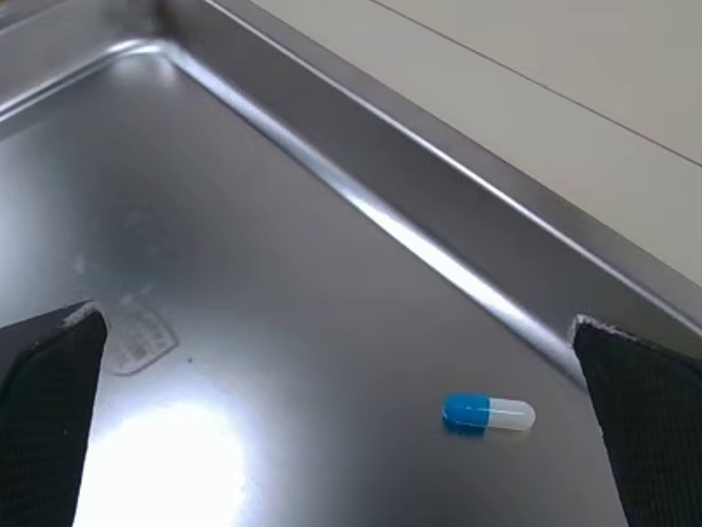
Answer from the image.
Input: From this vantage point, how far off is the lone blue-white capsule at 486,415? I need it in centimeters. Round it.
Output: Roughly 17 cm.
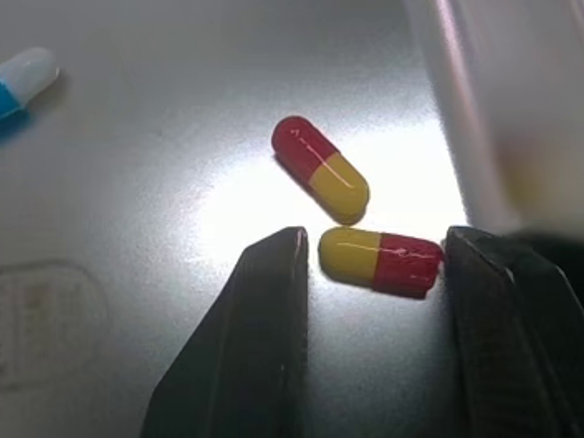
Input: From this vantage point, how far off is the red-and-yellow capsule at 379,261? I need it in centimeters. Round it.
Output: Roughly 10 cm.
